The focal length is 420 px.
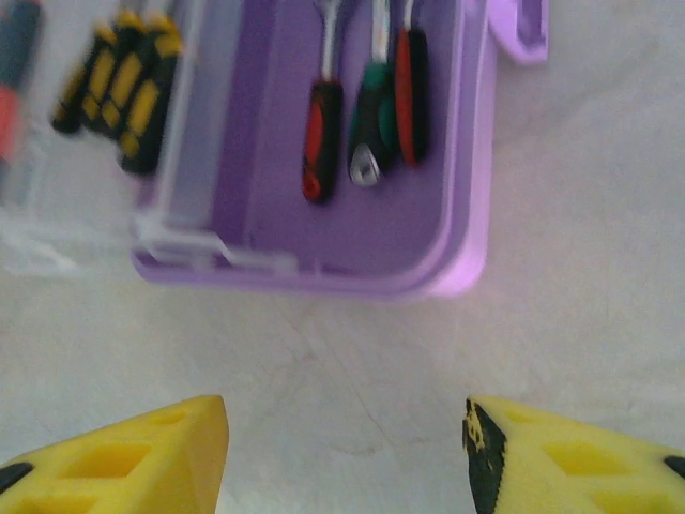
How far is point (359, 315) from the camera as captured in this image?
8.20 inches

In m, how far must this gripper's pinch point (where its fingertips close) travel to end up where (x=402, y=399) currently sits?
0.105

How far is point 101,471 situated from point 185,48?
0.496ft

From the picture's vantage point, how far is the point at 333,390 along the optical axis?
20.8 centimetres

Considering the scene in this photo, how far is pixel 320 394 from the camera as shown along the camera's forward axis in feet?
0.693

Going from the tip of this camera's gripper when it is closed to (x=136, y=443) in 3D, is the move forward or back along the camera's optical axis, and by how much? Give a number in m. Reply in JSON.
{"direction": "back", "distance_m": 0.023}

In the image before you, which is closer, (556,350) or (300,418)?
(556,350)

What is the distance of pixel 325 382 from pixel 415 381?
0.047 m

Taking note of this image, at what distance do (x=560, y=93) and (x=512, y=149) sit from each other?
1.17 inches

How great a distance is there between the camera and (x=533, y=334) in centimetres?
16.8

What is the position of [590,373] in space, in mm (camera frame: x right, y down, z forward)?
(95, 43, 156)

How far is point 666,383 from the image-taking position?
145 millimetres

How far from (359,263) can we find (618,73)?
5.36 inches

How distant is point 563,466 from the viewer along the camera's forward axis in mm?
70

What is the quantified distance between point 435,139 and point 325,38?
9.4cm

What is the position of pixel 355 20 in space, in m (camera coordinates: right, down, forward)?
(0.010, -0.134, 0.236)

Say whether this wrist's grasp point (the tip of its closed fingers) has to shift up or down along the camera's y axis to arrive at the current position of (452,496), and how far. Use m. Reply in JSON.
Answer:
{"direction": "down", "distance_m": 0.063}

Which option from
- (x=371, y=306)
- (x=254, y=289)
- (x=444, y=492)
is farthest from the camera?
(x=371, y=306)

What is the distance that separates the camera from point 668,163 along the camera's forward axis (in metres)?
0.156

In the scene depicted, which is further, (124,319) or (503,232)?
(124,319)

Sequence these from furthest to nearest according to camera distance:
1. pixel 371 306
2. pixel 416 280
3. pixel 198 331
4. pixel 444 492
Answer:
pixel 198 331
pixel 371 306
pixel 444 492
pixel 416 280

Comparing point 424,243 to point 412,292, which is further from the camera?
point 424,243

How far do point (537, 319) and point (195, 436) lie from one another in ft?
0.465

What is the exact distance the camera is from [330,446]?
204 mm

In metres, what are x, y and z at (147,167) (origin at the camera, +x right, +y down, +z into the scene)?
(-0.079, -0.038, 0.173)

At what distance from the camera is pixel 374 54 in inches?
8.57

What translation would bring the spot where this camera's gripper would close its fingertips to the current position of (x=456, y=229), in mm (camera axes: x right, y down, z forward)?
(32, -43, 27)
